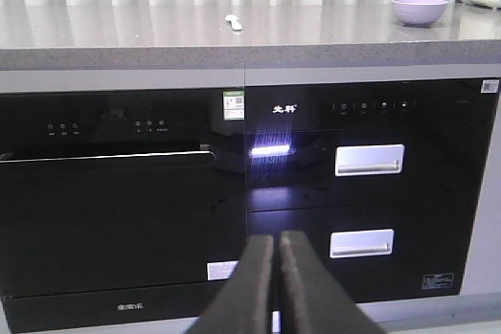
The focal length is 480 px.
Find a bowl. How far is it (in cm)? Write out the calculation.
Position in the image: (420, 11)
Opposite edges: (394, 12), (443, 12)
Size in the image = 443 − 394 = 49 px
True size ≈ 11.4 cm
Depth = focal length × true size ÷ size in the image = 480 × 11.4 ÷ 49 = 111.7 cm
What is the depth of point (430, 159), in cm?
111.2
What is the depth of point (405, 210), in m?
1.172
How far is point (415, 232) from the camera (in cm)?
120.5
